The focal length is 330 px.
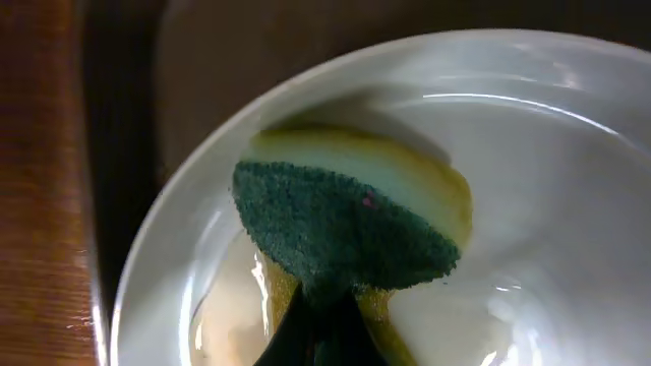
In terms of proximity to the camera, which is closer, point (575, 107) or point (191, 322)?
point (575, 107)

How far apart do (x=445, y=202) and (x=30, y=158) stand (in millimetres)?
135

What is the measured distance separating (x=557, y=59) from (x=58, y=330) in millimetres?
183

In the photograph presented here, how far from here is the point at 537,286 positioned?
0.324ft

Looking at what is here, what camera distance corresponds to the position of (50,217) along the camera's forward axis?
0.374 feet

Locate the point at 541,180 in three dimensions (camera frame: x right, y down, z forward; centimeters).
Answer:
(5.9, -0.1, 9.1)

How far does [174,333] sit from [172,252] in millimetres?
32

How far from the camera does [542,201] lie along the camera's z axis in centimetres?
9.2

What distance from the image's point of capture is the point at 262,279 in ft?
0.329

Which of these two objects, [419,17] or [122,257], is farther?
[122,257]

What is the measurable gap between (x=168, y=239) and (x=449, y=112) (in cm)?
8.6

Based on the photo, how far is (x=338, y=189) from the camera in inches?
2.99

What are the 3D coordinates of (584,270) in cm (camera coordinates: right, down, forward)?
(7.6, 2.6, 9.6)

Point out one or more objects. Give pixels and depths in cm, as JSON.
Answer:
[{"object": "green-and-yellow sponge", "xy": [346, 229], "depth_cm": 7.8}]

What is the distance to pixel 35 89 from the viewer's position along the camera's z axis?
0.106 meters

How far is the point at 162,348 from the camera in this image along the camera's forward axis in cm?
11.0

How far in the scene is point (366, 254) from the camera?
0.080m
